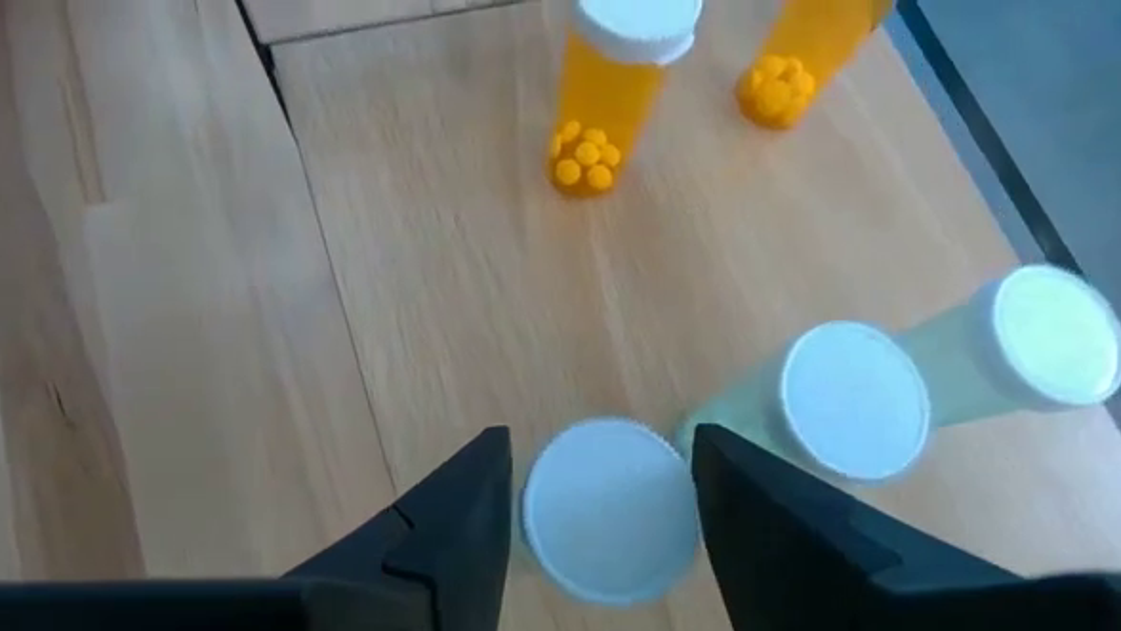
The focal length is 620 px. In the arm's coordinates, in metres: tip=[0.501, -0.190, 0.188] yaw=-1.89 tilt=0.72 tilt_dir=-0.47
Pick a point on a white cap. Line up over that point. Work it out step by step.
White cap: at (607, 502)
Going straight down, the gripper lands at: (614, 448)
Error right in the image ~ -0.006 m
Error up in the image ~ -0.011 m
Image right, in the arm's axes = (cos(yaw), sin(yaw)) = (cos(-1.89), sin(-1.89)) = (-0.314, -0.949)
Image up, in the arm's axes = (-sin(yaw), cos(yaw)) = (0.949, -0.314)
Move = error right * image right + error up * image up = -0.006 * (-0.314, -0.949) + (-0.011) * (0.949, -0.314) = (-0.009, 0.009) m
Goal = tip + move = (0.501, -0.190) + (-0.009, 0.009) = (0.492, -0.181) m
Length of the move = sqrt((-0.009)**2 + 0.009**2) = 0.013 m
Lined up before the move (within 0.02 m)? 0.013 < 0.02, so yes
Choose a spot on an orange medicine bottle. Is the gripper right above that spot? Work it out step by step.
Orange medicine bottle: at (628, 35)
Going straight down, the gripper lands at: (614, 448)
Error right in the image ~ 0.001 m
Error up in the image ~ 0.075 m
Image right, in the arm's axes = (cos(yaw), sin(yaw)) = (cos(-1.89), sin(-1.89)) = (-0.314, -0.949)
Image up, in the arm's axes = (-sin(yaw), cos(yaw)) = (0.949, -0.314)
Move = error right * image right + error up * image up = 0.001 * (-0.314, -0.949) + 0.075 * (0.949, -0.314) = (0.071, -0.024) m
Goal = tip + move = (0.501, -0.190) + (0.071, -0.024) = (0.572, -0.214) m
Length of the move = sqrt(0.071**2 + (-0.024)**2) = 0.075 m
Lined up (within 0.02 m)? 0.075 >= 0.02, so no
